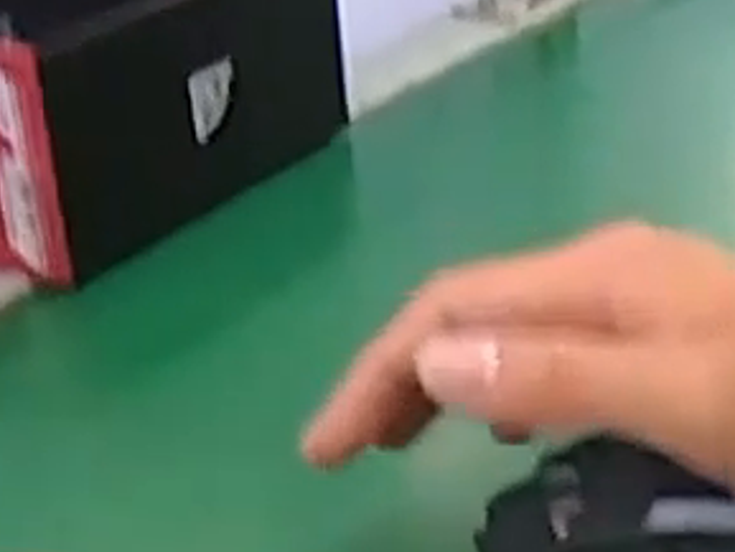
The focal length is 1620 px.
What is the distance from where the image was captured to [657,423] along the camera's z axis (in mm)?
336

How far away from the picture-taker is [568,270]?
1.183 feet

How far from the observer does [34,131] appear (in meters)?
0.56

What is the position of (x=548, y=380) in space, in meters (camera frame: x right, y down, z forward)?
(0.038, 0.022, 0.341)

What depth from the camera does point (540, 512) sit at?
393 mm

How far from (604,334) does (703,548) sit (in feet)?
0.18

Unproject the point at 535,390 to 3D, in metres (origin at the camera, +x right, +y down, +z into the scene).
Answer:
(0.035, 0.024, 0.341)

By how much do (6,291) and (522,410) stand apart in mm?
296

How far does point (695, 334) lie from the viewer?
1.108 ft

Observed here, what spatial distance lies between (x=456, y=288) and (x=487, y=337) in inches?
0.96

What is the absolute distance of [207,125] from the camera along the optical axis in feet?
2.07

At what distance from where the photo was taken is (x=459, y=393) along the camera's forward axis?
1.136 ft

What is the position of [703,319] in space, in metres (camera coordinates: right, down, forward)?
(0.070, 0.009, 0.339)

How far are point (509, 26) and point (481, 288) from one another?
501 millimetres

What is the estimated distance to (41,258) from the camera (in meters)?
0.58

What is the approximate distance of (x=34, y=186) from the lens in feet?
1.86
